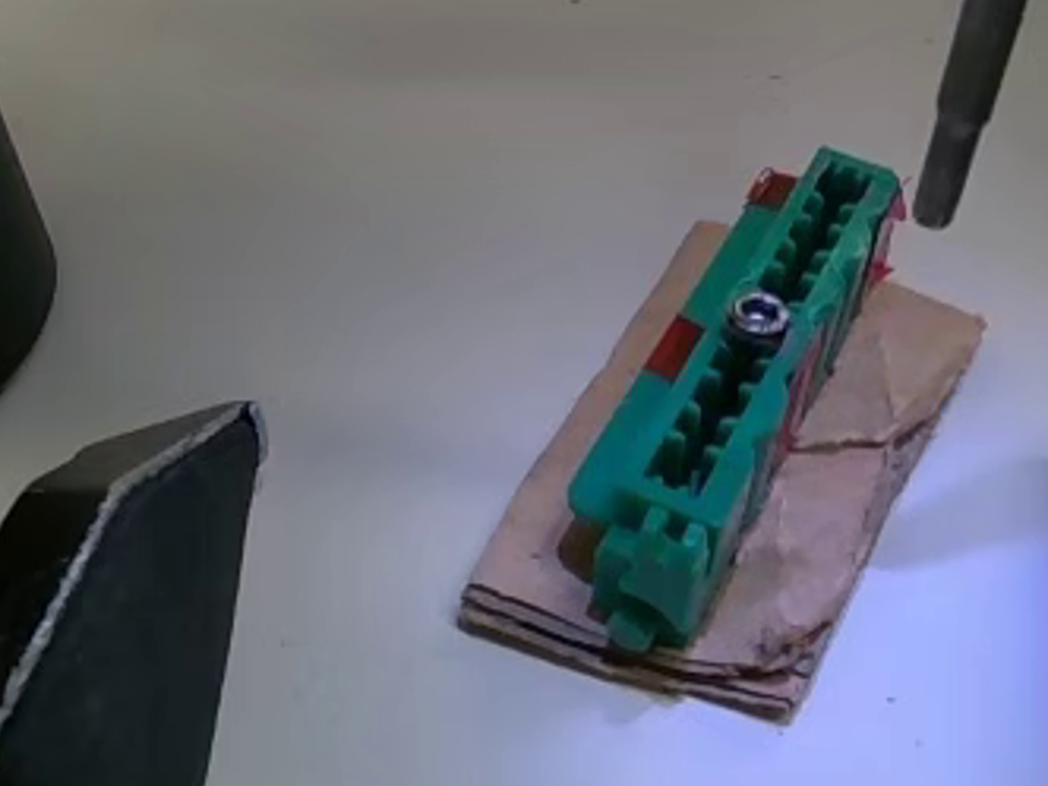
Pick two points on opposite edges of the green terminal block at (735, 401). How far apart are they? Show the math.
True span ~ 1.3 cm
Edge pixels: (650, 357), (793, 431)
Span in pixels = sqrt((793 - 650)**2 + (431 - 357)**2) = 161 px
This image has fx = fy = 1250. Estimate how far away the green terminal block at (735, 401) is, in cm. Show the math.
Depth = focal length * true span / span in pixels = 1250 * 1.3 / 161 = 10.1 cm
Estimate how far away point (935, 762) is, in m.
0.09
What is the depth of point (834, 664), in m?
0.10
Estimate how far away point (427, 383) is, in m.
0.11
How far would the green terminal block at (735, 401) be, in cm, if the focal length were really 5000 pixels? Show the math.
Depth = focal length * true span / span in pixels = 5000 * 1.3 / 161 = 40.4 cm
